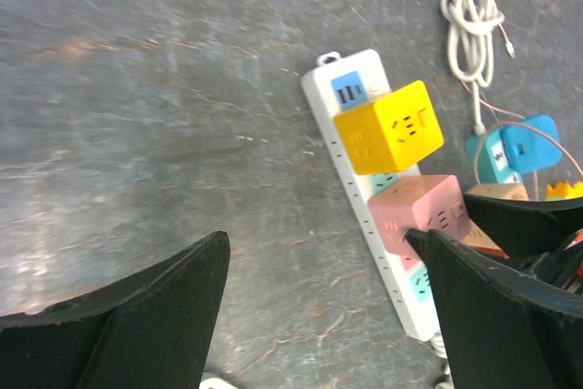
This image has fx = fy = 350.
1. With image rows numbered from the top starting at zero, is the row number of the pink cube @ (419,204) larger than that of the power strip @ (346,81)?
yes
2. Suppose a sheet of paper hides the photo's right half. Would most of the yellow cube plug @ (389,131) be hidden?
yes
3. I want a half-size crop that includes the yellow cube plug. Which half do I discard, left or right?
left
